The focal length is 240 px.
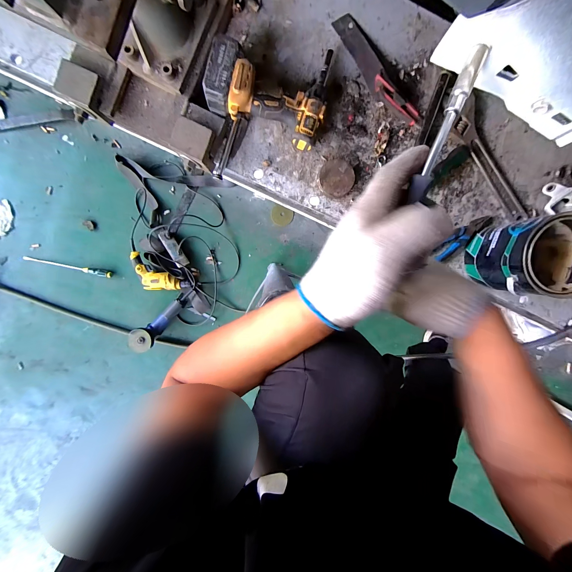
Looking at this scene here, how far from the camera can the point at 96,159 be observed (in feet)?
3.503

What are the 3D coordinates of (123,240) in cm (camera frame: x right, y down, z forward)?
(-77.3, -21.7, 114.0)

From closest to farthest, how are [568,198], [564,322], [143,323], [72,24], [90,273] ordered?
[72,24] → [568,198] → [564,322] → [90,273] → [143,323]

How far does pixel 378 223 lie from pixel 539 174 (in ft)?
2.327

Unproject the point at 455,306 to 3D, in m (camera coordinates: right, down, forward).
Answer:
(0.184, 0.023, 0.260)

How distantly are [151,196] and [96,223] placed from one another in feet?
0.959

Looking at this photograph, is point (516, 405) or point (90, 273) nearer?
point (516, 405)

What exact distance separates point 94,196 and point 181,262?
502mm

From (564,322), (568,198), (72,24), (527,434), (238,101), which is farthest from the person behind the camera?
(564,322)

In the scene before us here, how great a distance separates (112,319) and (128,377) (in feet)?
1.027

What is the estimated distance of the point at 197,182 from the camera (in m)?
1.050

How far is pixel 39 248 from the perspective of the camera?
3.545 ft

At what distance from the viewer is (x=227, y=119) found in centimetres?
53.3

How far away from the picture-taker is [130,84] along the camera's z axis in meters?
0.522

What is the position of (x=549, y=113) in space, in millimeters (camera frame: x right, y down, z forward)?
(232, -152, 212)

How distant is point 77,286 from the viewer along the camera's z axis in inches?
43.79

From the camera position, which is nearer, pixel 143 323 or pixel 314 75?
pixel 314 75

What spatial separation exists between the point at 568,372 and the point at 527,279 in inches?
48.55

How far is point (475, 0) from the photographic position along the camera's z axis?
0.154 metres

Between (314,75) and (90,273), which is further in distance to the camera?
(90,273)

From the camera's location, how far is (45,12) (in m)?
0.305

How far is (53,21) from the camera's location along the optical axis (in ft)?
1.016

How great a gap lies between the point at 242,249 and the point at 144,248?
42.9 centimetres
